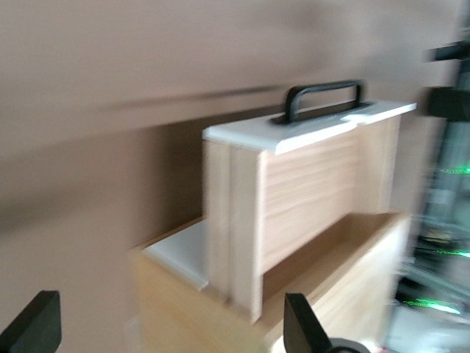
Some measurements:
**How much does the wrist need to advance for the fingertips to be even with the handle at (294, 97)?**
approx. 21.1 cm

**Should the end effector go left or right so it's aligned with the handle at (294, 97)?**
right

